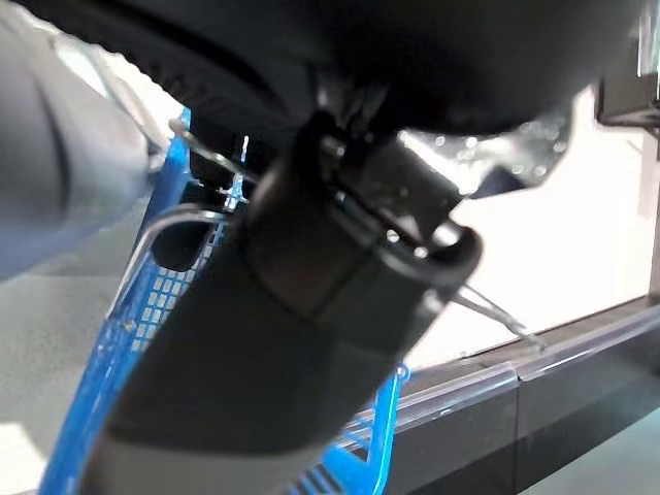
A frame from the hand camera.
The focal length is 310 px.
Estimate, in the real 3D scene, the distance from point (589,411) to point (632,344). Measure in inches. 8.2
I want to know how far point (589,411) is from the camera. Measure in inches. 29.3
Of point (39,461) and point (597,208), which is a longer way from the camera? point (597,208)
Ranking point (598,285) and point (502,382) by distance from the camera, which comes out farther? point (598,285)
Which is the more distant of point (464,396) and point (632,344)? point (632,344)
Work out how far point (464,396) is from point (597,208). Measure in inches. 27.3
